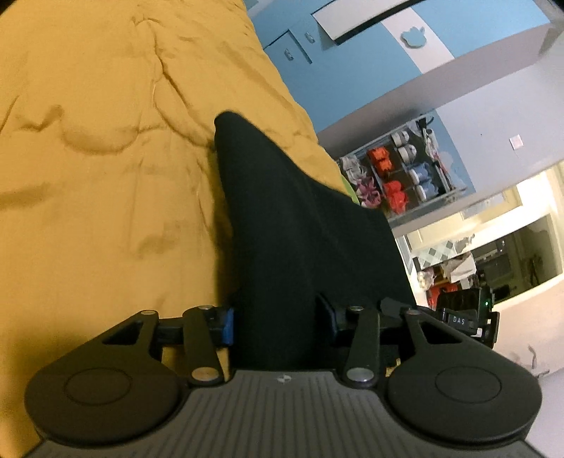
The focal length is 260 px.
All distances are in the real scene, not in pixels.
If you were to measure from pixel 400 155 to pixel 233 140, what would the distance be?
1.507 meters

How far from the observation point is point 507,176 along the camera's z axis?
1.239 metres

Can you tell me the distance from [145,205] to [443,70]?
59.55 inches

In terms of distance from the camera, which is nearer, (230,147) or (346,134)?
(230,147)

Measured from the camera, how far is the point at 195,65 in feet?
0.704

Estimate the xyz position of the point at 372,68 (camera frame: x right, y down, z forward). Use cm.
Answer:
(46.1, -88.7, 114.0)

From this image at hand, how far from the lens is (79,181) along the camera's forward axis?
99mm

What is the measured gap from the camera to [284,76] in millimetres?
1453

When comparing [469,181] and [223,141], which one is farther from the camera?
[469,181]

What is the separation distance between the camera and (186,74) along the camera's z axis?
0.200 metres

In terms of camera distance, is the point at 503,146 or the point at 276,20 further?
the point at 276,20

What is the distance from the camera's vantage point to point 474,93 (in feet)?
4.122

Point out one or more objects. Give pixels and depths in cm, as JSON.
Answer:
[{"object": "wrinkled mustard-yellow quilted bedspread", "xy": [106, 159], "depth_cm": 11.7}]

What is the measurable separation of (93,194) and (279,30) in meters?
1.939

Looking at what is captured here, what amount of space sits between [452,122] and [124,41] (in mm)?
1886

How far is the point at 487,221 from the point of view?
3072mm

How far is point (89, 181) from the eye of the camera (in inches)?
4.09

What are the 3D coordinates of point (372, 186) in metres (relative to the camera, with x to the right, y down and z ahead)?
(0.537, -0.311, 1.545)
